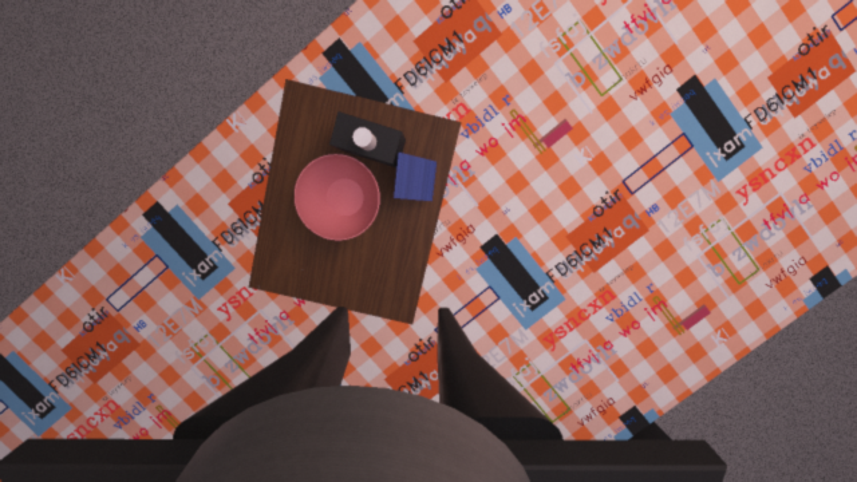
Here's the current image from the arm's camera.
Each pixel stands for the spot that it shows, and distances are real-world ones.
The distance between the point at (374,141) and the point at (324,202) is 0.12m.
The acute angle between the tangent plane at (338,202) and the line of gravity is 89°.
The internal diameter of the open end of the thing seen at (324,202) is 0.09m.
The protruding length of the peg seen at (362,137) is 0.03m.
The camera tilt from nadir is 8°.
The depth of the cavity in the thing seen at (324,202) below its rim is 0.04m.
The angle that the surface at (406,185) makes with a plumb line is 35°.
